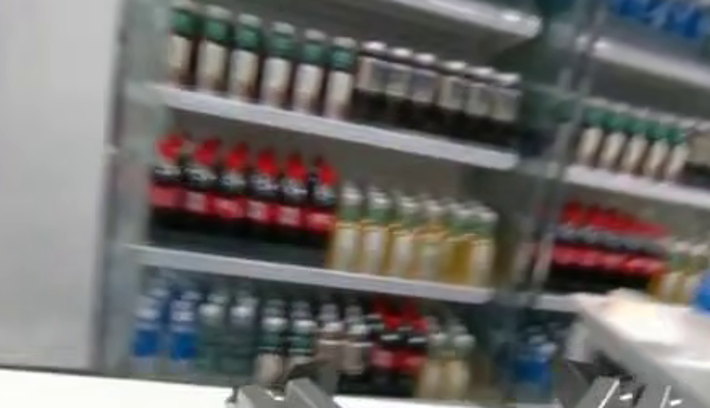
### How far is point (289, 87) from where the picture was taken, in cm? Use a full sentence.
From the viewpoint of this photo, point (289, 87) is 127.8 centimeters away.

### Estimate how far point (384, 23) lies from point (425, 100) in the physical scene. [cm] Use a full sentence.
Taking depth into account, point (425, 100) and point (384, 23) are 35.4 centimeters apart.

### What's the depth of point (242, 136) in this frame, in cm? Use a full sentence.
In camera coordinates, point (242, 136) has a depth of 155.3 centimeters.

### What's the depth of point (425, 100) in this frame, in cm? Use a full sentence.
Point (425, 100) has a depth from the camera of 131.7 centimeters.

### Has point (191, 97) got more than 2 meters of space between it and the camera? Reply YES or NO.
NO

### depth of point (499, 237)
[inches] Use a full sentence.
The z-distance from the camera to point (499, 237) is 54.2 inches.

